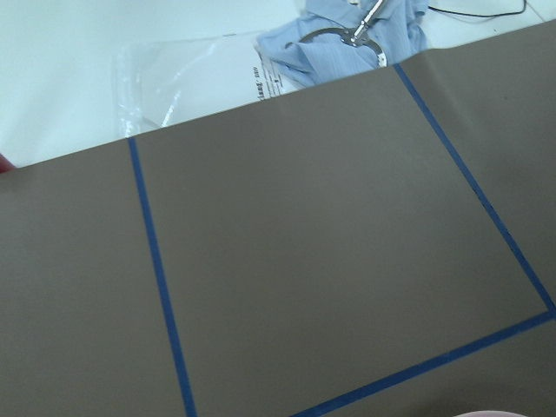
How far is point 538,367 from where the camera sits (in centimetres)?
41.5

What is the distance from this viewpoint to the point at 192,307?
1.448 feet

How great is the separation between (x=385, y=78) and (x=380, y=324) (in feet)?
1.140

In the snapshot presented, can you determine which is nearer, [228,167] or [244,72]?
[228,167]

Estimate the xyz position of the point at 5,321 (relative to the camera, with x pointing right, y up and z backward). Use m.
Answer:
(-0.295, -0.119, -0.435)

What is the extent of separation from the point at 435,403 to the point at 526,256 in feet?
0.658

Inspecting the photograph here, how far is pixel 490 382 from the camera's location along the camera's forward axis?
40.8 cm

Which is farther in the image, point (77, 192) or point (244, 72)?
point (244, 72)

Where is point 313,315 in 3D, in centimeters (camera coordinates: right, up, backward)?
(3.8, -11.4, -43.7)

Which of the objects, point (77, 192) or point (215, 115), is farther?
point (215, 115)

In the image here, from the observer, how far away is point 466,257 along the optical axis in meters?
0.466

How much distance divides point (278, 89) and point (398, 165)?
22.2 cm

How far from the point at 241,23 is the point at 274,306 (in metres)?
0.473

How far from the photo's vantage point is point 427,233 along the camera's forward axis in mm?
478

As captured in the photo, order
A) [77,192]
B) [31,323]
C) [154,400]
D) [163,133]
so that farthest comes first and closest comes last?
[163,133]
[77,192]
[31,323]
[154,400]

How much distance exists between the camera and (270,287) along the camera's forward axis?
45.0 cm

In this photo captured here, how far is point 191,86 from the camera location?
60.8 cm

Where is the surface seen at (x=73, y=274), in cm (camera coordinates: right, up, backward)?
(-23.2, -7.2, -45.8)

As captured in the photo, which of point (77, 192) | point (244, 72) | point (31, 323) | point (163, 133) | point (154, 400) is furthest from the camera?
point (244, 72)

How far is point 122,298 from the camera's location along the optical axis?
17.57 inches

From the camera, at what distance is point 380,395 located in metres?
0.404

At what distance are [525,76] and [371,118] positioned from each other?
243mm

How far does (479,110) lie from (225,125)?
34.9 centimetres
